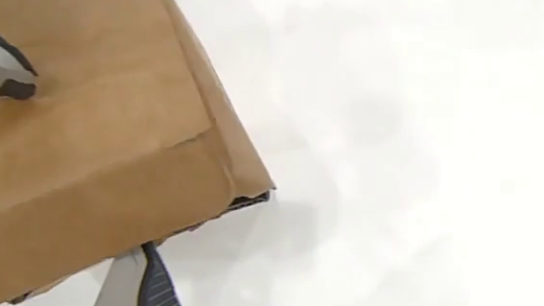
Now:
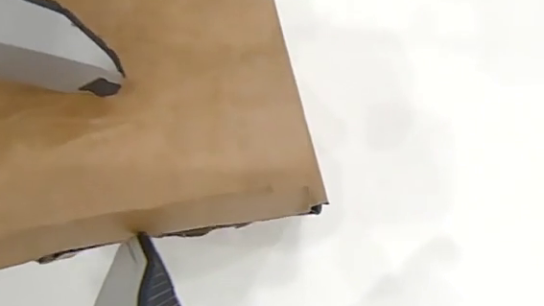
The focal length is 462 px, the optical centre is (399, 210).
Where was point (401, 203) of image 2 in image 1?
[386, 195]
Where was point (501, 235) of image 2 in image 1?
[490, 218]
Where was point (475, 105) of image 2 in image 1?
[454, 88]
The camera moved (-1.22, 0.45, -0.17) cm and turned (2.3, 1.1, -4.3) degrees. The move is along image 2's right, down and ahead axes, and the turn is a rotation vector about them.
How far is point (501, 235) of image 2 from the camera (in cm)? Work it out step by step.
Match in image 1: (490, 218)
Lens distortion: small
Corrected for the turn = (490, 218) rotated by (-2.3, -1.1, 4.3) degrees = (479, 243)
Parallax in x = 479 − 501 = -22 px
Pixels from centre = 479 − 399 = 80 px
Depth = (focal length × move right − pixels from centre × move ahead) ÷ parallax = (462 × (-1.22) − 80 × (-0.17)) ÷ (-22) = (-563.64 − (-13.6)) ÷ (-22) = -550.04 ÷ (-22) = 25.0 cm
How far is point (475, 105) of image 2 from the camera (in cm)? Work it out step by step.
Match in image 1: (454, 88)
Lens distortion: small
Corrected for the turn = (454, 88) rotated by (-2.3, -1.1, 4.3) degrees = (453, 112)
Parallax in x = 453 − 475 = -22 px
Pixels from centre = 453 − 399 = 54 px
Depth = (focal length × move right − pixels from centre × move ahead) ÷ parallax = (462 × (-1.22) − 54 × (-0.17)) ÷ (-22) = (-563.64 − (-9.18)) ÷ (-22) = -554.46 ÷ (-22) = 25.2 cm
